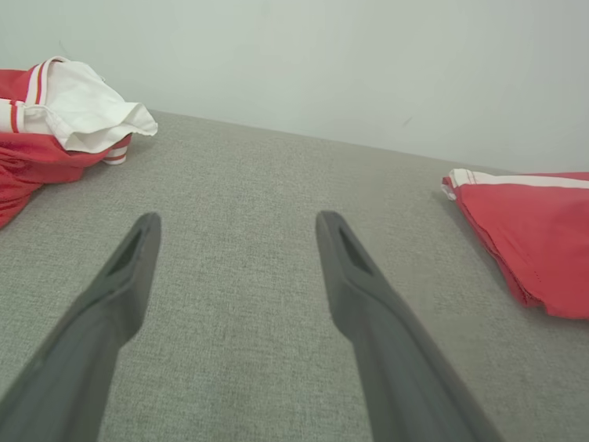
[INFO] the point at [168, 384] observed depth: 0.183 m
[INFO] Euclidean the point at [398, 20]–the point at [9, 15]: 0.597 m
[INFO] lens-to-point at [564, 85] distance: 0.649 m
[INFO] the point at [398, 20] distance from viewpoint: 0.577 m
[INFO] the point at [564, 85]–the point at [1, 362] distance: 0.799 m
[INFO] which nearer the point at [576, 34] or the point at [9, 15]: the point at [9, 15]
